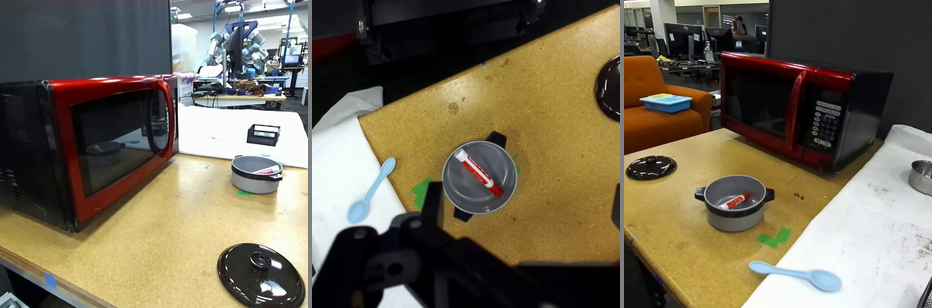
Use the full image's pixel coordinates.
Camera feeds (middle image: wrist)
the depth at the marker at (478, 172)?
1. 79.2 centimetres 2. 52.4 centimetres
2. 52.4 centimetres
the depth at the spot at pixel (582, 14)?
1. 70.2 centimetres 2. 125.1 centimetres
2. 125.1 centimetres
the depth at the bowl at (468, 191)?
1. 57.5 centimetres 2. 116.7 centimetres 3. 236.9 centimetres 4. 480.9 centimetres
1. 57.5 centimetres
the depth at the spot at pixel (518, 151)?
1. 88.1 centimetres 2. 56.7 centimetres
2. 56.7 centimetres
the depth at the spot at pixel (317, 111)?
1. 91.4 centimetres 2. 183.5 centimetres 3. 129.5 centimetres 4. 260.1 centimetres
3. 129.5 centimetres
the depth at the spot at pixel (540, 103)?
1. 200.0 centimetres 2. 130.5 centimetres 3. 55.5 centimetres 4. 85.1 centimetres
3. 55.5 centimetres
